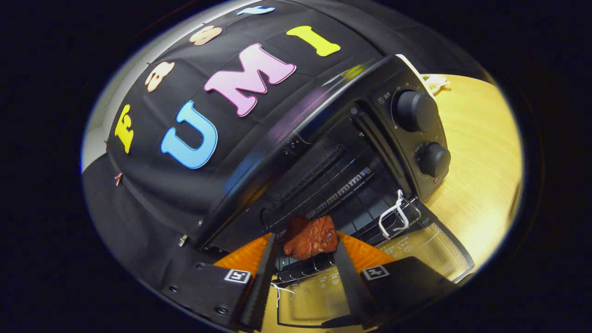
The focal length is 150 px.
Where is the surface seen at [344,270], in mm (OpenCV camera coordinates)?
(30, 77, 80)

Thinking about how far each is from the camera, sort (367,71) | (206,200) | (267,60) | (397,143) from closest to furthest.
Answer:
1. (367,71)
2. (397,143)
3. (267,60)
4. (206,200)

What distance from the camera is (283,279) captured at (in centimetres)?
17.3

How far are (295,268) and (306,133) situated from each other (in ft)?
0.69

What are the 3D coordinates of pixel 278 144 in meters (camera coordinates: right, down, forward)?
(-0.014, -0.020, 0.091)

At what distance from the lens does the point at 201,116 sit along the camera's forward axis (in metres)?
0.54

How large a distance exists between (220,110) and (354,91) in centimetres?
66.5

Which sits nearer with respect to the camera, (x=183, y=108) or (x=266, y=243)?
(x=266, y=243)

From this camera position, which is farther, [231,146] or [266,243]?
[231,146]

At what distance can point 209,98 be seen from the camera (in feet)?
1.69

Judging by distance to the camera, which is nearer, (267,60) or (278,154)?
(278,154)

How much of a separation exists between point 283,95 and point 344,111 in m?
0.60

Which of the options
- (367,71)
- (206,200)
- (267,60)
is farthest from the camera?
(206,200)

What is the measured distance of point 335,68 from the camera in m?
0.53

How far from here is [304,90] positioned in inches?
22.31

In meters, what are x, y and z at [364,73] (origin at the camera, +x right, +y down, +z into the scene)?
(0.040, -0.072, 0.069)

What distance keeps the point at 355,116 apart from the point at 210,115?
2.259 feet

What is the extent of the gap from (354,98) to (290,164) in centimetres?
6.3

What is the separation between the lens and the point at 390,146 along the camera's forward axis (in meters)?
0.10

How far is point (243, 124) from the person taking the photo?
1.951 ft

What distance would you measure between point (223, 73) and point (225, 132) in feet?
1.11

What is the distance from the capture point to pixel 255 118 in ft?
1.94

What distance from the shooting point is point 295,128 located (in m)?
0.09
